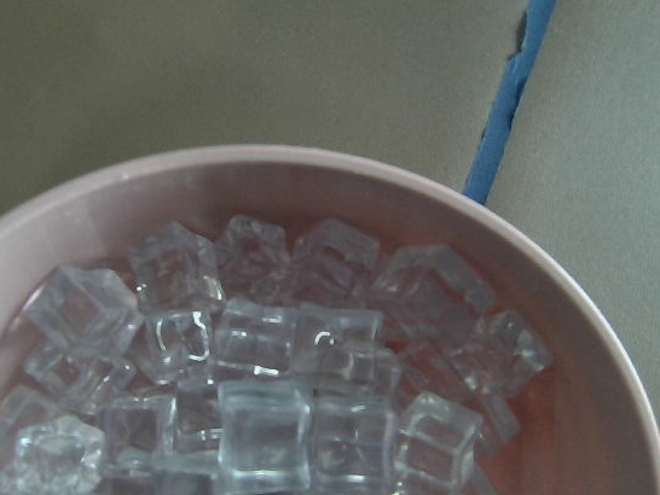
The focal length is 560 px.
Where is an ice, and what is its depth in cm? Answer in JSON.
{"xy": [266, 417], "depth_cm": 15.8}
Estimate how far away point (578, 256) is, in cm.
22.5
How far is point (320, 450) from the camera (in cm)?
16.5
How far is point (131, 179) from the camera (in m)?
0.117
